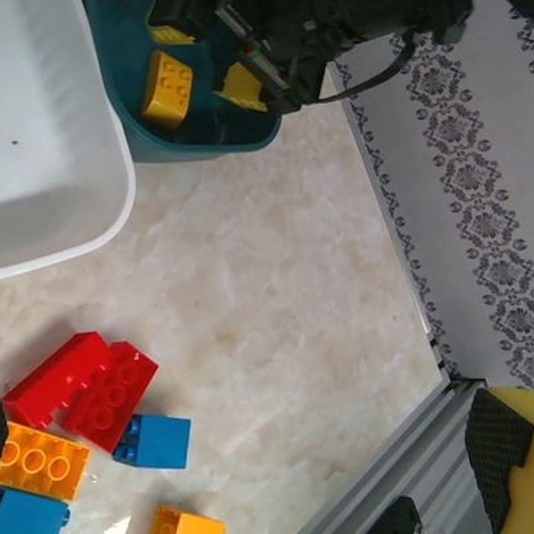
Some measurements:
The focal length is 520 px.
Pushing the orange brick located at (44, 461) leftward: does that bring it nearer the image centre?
No
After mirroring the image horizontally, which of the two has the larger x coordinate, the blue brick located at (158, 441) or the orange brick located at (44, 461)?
The orange brick
